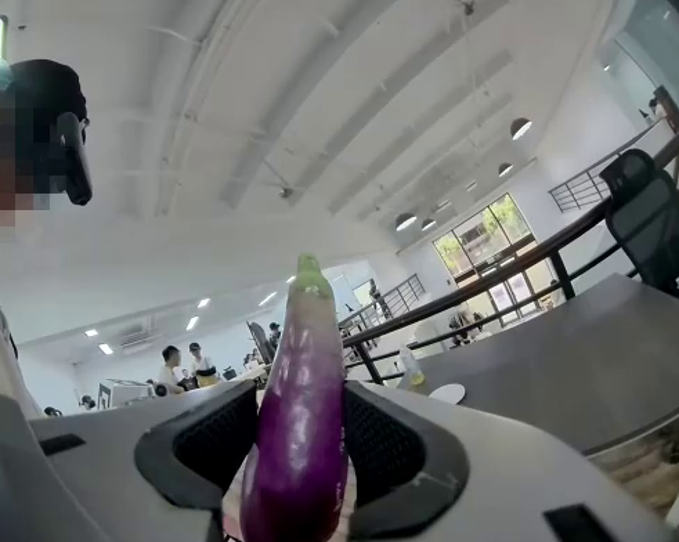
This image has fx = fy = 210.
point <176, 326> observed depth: 5516 mm.
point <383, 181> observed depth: 5337 mm.
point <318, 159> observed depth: 3574 mm.
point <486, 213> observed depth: 6968 mm.
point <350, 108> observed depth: 2871 mm.
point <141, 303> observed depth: 1644 mm.
